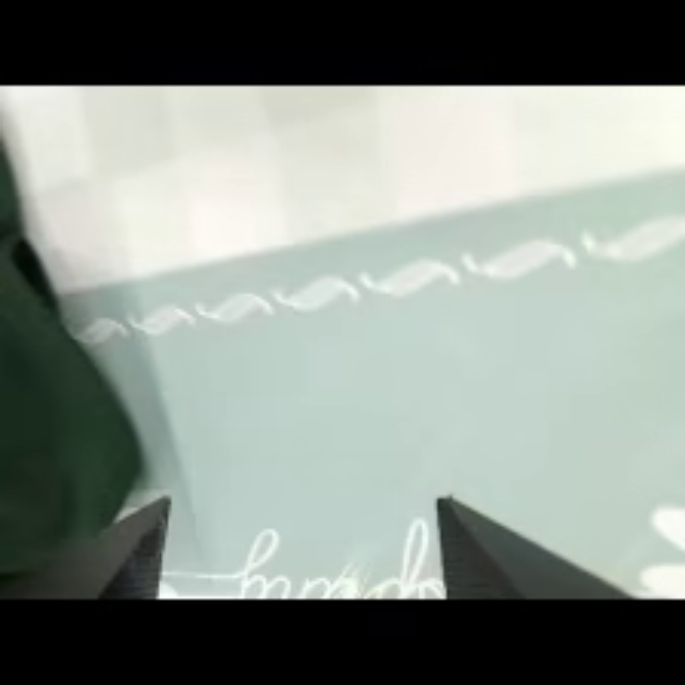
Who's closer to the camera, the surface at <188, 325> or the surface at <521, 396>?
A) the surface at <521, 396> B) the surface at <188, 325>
A
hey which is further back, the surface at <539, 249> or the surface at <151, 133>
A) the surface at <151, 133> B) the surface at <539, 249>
A
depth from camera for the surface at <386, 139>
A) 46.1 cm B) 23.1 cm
B
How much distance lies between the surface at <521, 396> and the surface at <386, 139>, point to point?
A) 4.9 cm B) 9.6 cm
B
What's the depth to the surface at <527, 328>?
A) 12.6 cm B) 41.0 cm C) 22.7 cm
C
